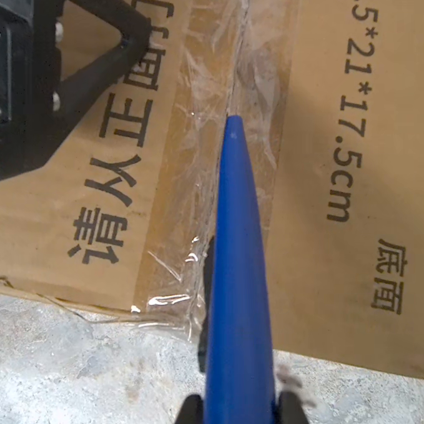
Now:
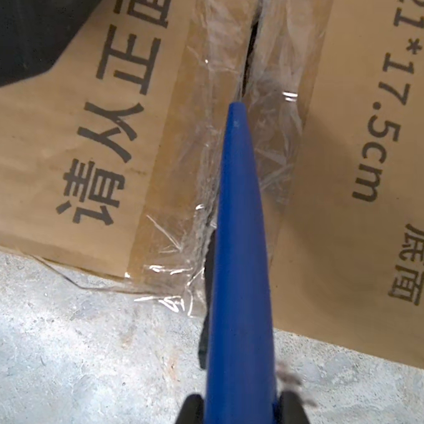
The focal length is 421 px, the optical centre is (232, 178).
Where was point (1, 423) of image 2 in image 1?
out of view
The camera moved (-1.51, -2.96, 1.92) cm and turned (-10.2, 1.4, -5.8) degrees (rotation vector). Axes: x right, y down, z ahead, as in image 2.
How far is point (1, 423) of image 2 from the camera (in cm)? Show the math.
In image 1: out of view, so can't triangulate
Estimated depth ≈ 31.9 cm
